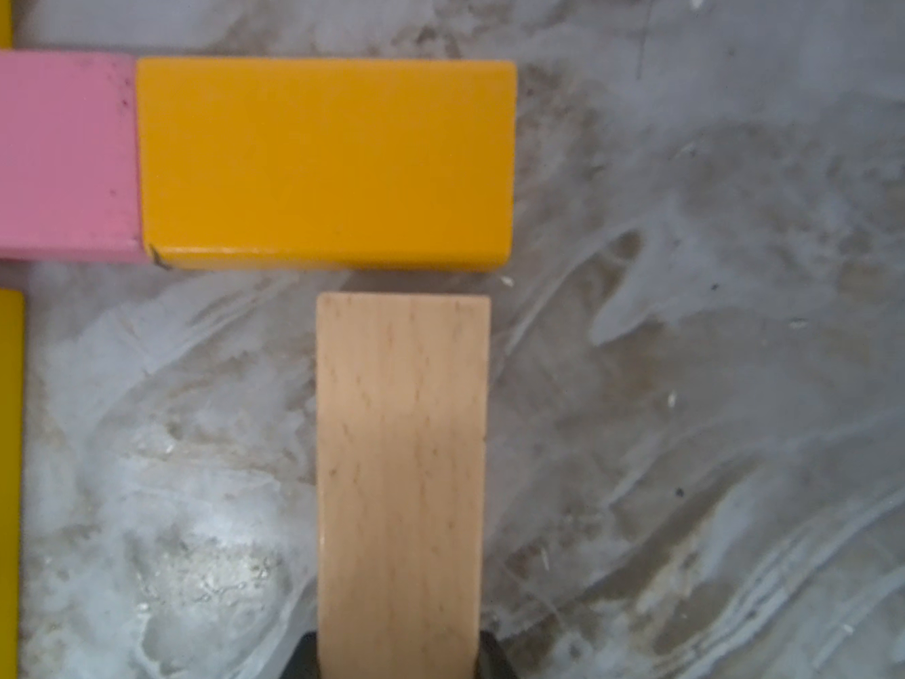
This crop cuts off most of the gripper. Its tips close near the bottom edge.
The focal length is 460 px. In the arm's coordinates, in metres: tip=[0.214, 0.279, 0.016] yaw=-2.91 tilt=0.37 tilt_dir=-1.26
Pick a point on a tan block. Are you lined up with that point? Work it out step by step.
Tan block: at (403, 452)
Where the gripper would land: (401, 657)
Error right in the image ≈ 0.001 m
Error up in the image ≈ 0.043 m
Image right, in the arm's axes = (cos(yaw), sin(yaw)) = (cos(-2.91), sin(-2.91)) = (-0.973, -0.230)
Image up, in the arm's axes = (-sin(yaw), cos(yaw)) = (0.230, -0.973)
Move = error right × image right + error up × image up = 0.001 × (-0.973, -0.230) + 0.043 × (0.230, -0.973) = (0.009, -0.042) m
New position = tip + move = (0.214, 0.279) + (0.009, -0.042) = (0.223, 0.237) m
Length of the move = √(0.009² + (-0.042)²) = 0.043 m
Lined up (within 0.02 m)? 0.043 ≥ 0.02, so no
